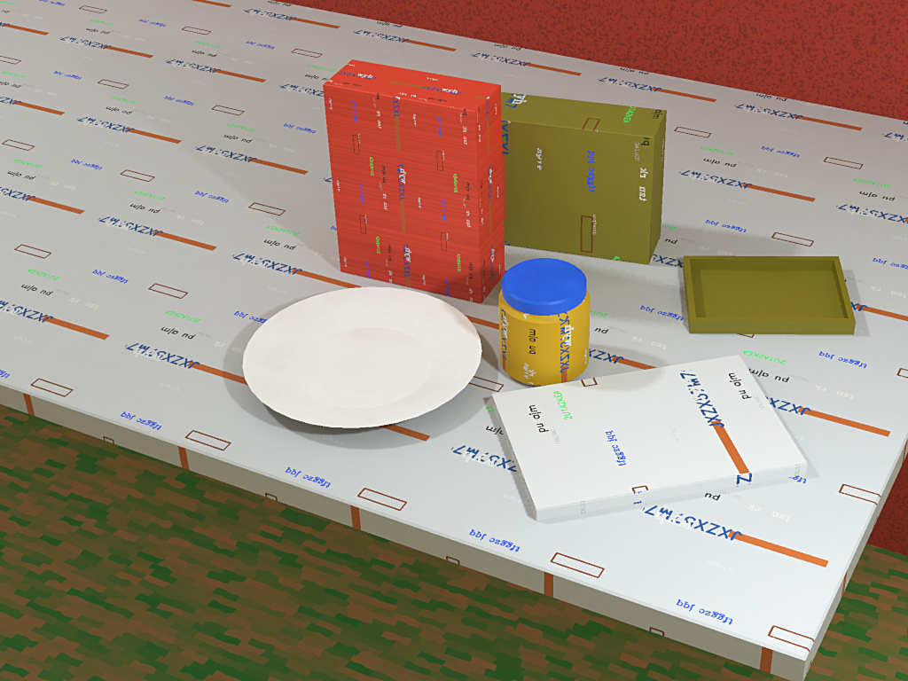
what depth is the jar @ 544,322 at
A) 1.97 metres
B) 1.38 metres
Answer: B) 1.38 metres
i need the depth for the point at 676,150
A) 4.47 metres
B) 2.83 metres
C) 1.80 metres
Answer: C) 1.80 metres
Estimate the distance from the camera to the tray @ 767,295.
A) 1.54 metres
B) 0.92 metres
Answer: A) 1.54 metres
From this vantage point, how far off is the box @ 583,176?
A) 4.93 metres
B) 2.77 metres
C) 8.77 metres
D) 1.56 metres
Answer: D) 1.56 metres
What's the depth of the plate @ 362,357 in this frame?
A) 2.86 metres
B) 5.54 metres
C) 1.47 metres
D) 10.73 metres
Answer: C) 1.47 metres
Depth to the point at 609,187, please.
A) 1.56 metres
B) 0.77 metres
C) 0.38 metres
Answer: A) 1.56 metres
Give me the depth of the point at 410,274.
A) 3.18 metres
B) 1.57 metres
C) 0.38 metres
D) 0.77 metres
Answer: B) 1.57 metres
